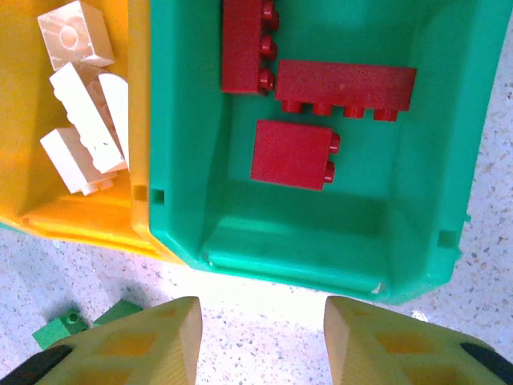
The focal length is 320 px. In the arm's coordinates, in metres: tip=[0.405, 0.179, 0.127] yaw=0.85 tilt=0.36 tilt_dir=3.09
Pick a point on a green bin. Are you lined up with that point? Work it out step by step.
Green bin: pixel (304, 233)
Going straight down, the gripper lands at: (300, 220)
Gap right in the picture ≈ 0.003 m
Gap up in the picture ≈ -0.008 m
Picture right, in the arm's axes = (cos(yaw), sin(yaw)) = (cos(0.85), sin(0.85)) = (0.660, 0.751)
Picture up, in the arm's axes = (-sin(yaw), cos(yaw)) = (-0.751, 0.660)
Move = gap right × picture right + gap up × picture up = 0.003 × (0.660, 0.751) + (-0.008) × (-0.751, 0.660) = (0.008, -0.003) m
Goal = tip + move = (0.405, 0.179) + (0.008, -0.003) = (0.413, 0.176) m
Length of the move = √(0.008² + (-0.003)²) = 0.009 m
Lined up (within 0.02 m)? 0.009 < 0.02, so yes
